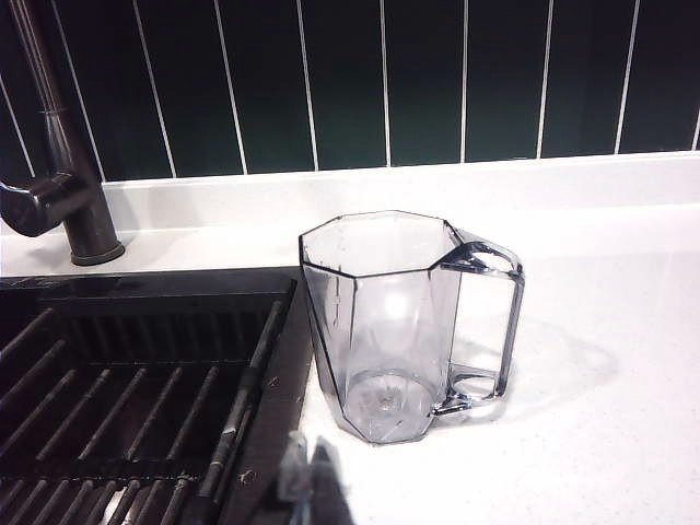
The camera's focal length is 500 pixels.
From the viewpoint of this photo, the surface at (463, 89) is 49.1 centimetres away.
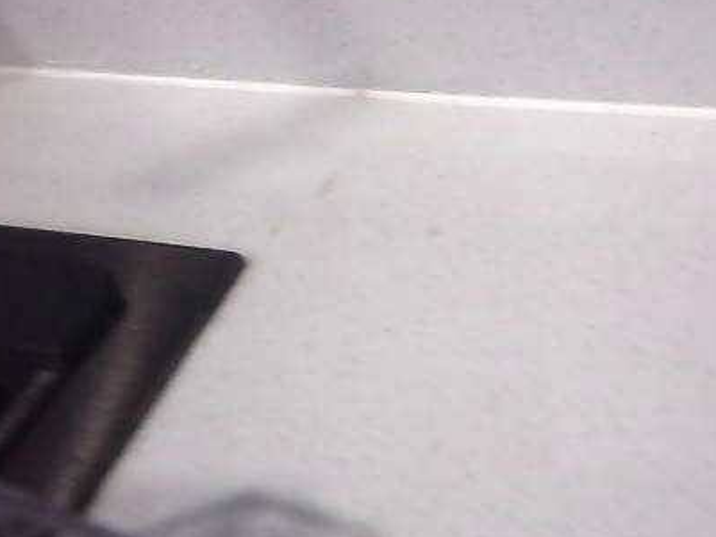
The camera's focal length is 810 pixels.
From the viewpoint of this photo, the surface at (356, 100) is 33.1 centimetres away.
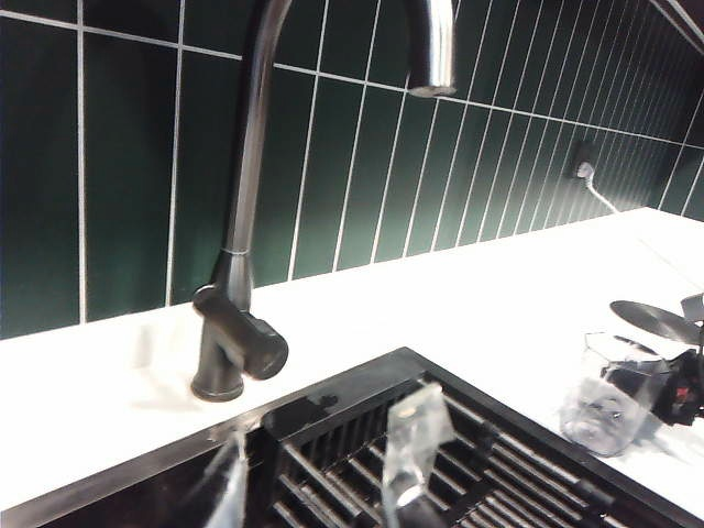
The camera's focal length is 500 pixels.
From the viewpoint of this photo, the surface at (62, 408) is 40.9 centimetres away.
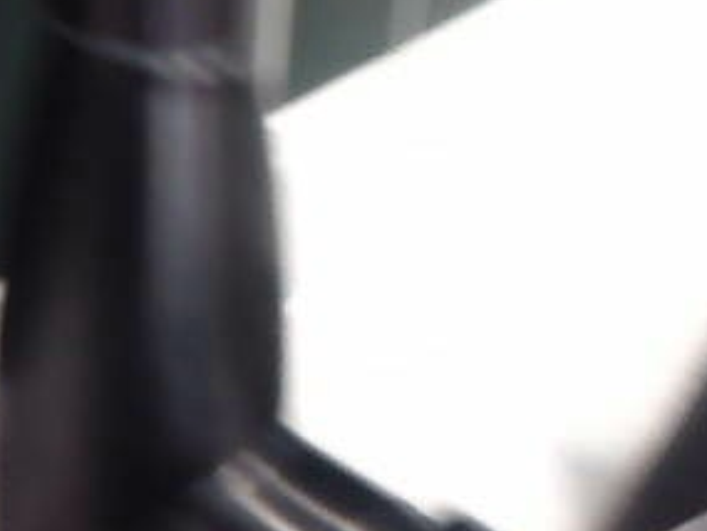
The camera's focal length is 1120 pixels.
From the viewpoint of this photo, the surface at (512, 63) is 36.5 centimetres away.
